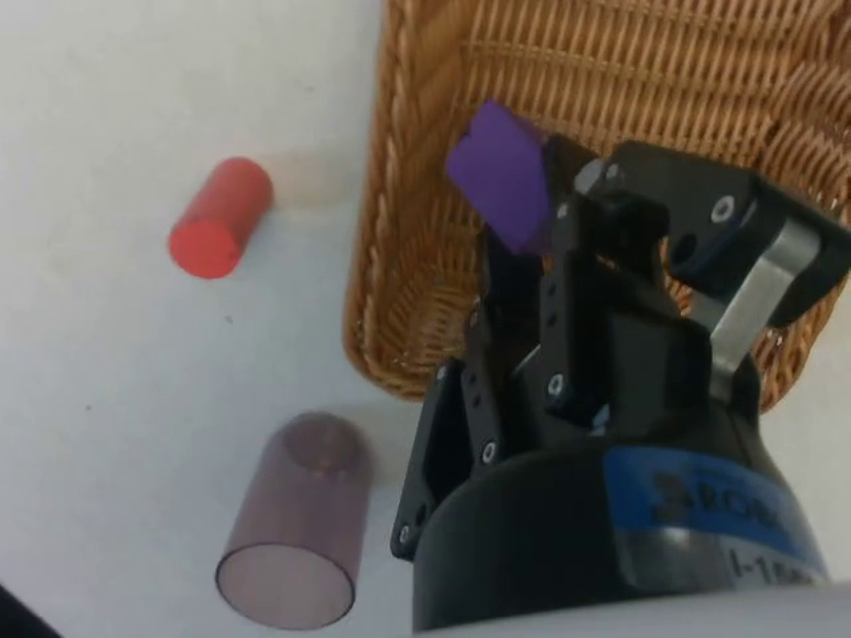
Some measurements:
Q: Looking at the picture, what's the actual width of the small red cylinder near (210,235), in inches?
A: Just about 1.1in.
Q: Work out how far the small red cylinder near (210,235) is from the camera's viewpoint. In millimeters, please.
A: The depth is 326mm.
